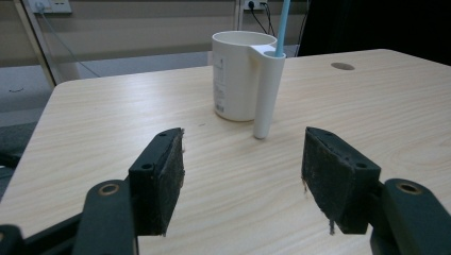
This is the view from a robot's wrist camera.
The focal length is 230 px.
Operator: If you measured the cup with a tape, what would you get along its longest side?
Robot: About 11.6 cm.
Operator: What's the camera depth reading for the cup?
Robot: About 25.1 cm.
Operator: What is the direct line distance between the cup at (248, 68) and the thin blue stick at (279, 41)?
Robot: About 4.9 cm.
